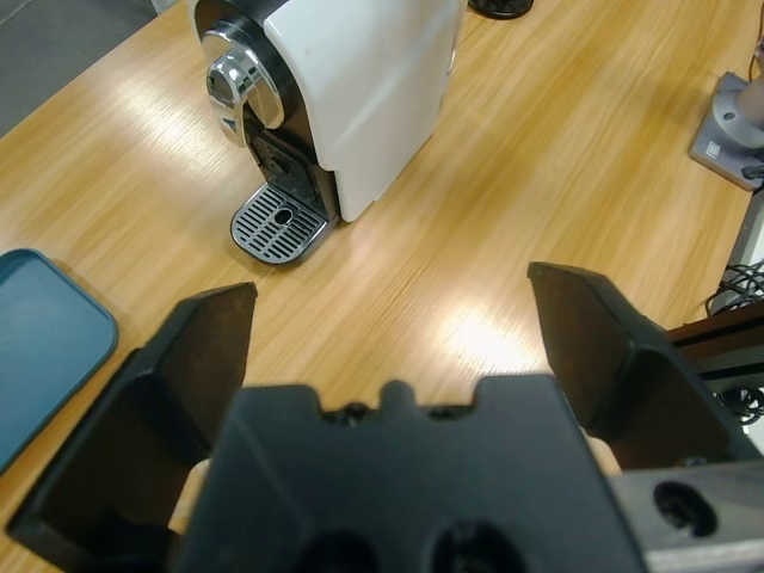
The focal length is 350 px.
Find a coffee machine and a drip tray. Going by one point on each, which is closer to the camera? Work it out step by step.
Coffee machine: pixel (327, 86), depth ≈ 23.1 cm
Drip tray: pixel (275, 227), depth ≈ 36.9 cm
Compare the depths: 23.1 < 36.9
Closer to the camera: coffee machine
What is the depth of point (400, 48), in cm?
27.4
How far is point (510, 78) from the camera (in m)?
0.479
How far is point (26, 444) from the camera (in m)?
0.311
